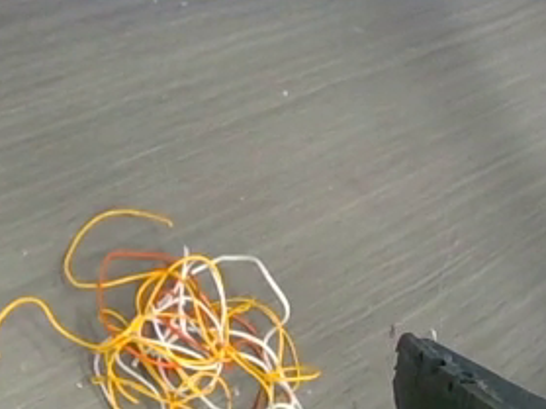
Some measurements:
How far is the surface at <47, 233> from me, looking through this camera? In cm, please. 42.0
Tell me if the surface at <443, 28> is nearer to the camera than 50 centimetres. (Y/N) N.
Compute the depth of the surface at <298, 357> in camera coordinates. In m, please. 0.473
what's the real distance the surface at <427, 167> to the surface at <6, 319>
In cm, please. 32.9
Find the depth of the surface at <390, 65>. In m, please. 0.600
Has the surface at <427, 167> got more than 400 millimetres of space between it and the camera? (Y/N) Y.
